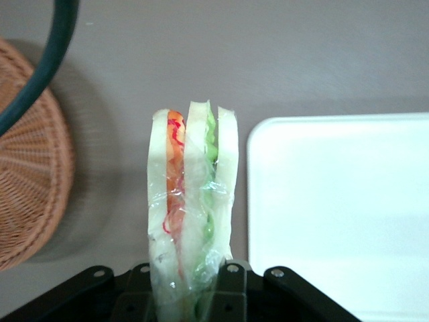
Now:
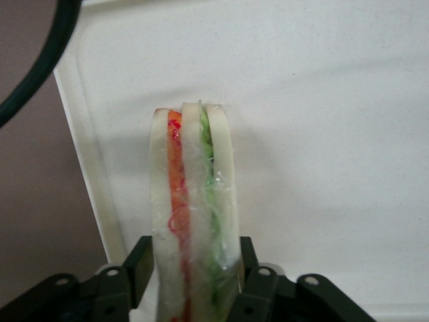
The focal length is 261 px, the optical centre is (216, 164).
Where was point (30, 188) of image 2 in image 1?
hidden
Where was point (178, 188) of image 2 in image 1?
moved
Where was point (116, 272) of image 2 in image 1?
on the gripper
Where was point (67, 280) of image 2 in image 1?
on the gripper
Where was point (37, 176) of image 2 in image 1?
hidden
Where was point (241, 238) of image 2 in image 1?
on the gripper
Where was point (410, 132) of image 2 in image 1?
out of view
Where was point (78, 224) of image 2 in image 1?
hidden
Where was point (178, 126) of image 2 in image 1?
moved
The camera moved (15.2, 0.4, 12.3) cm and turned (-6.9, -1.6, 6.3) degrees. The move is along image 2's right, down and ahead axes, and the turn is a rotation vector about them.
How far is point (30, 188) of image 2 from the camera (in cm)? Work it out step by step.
Same point in image 1: hidden, so can't triangulate
Depth by eye ~ 21.5 cm
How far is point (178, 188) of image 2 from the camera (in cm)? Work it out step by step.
Same point in image 1: it moved, so can't triangulate
Depth by eye ~ 13.7 cm
